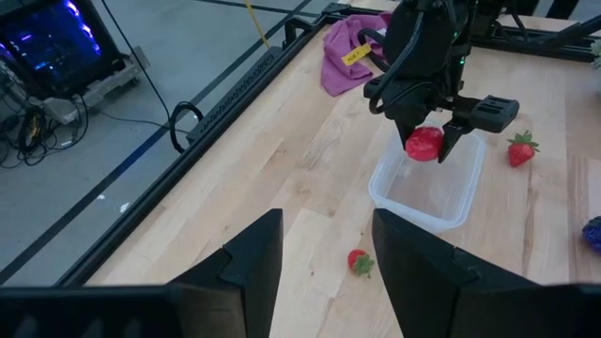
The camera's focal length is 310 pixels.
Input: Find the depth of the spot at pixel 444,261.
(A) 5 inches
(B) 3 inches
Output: (B)
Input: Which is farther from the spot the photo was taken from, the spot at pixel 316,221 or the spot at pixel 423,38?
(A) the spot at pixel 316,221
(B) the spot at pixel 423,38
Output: (A)
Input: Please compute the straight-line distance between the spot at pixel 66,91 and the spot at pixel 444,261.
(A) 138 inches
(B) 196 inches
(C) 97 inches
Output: (C)
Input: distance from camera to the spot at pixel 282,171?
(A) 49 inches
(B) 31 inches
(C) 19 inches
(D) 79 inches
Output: (C)
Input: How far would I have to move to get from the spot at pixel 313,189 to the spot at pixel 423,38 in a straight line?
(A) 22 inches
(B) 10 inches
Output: (B)
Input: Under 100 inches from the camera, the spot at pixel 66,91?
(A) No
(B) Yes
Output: (B)
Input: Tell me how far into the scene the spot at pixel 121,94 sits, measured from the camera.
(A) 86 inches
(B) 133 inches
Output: (A)
